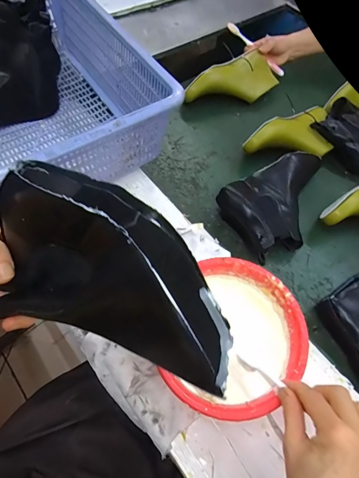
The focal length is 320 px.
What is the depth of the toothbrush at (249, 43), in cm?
80.1
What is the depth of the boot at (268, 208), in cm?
59.4
